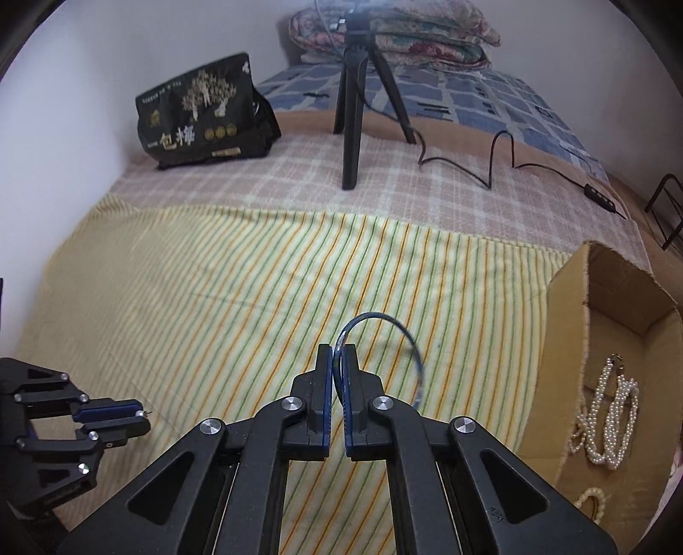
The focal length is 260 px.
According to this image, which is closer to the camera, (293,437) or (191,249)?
(293,437)

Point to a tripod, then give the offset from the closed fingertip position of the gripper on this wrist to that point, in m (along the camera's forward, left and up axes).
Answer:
(352, 107), offset (0.095, -0.016, 0.216)

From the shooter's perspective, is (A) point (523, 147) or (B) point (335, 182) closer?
(B) point (335, 182)

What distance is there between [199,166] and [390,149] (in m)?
0.28

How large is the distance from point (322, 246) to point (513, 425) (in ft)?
0.67

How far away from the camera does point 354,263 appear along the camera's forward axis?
207 mm

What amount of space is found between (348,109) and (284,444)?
0.919ft

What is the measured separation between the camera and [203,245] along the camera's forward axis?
23.6 cm

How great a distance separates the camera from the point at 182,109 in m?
0.27

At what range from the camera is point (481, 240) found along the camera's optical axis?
20.7 centimetres

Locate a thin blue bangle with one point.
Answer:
(407,334)

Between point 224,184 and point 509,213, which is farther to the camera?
point 224,184

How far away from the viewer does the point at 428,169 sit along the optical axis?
0.27m

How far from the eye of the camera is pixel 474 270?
0.19 metres

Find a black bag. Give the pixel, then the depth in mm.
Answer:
[201,115], 276 mm

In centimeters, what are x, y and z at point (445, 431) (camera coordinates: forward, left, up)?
(6.7, -3.4, -4.6)

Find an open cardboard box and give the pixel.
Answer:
[568,308]

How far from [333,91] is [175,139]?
1.187ft

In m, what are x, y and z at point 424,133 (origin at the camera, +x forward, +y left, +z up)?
(0.320, -0.127, 0.217)

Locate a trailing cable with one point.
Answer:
(491, 162)

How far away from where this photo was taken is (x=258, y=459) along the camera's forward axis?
0.171 ft

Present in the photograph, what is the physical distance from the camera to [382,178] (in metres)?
0.27
